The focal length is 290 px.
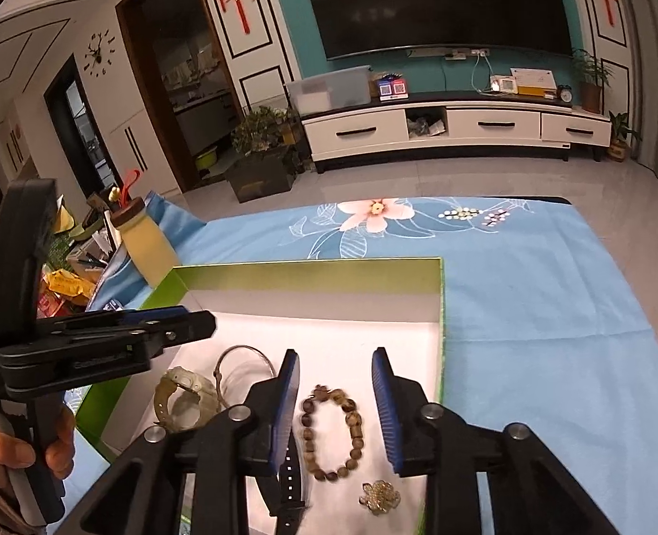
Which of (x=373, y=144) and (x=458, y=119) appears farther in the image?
(x=373, y=144)

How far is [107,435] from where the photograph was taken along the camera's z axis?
0.597 ft

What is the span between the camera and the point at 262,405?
8.4 cm

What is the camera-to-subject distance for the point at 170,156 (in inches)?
88.63

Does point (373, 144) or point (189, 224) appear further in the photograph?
point (373, 144)

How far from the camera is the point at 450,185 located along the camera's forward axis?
136.1cm

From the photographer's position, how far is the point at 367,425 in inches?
7.43

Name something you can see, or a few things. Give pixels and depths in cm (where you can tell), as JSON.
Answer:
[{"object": "brown beaded bracelet", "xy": [333, 432]}, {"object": "small gold flower brooch", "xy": [380, 497], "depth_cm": 13.4}]

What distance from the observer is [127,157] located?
2.281 m

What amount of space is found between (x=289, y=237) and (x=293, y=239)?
12mm

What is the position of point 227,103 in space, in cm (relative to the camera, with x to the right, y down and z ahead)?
(-130.5, -211.2, 317.2)

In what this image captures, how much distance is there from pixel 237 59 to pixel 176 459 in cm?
226.1

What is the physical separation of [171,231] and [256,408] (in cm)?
48.4

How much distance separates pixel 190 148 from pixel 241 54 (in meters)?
1.381

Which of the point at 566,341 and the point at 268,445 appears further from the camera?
the point at 566,341

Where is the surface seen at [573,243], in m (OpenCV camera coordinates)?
(0.298, -0.035, 0.265)

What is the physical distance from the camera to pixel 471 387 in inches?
7.40

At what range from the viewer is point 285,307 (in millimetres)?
282
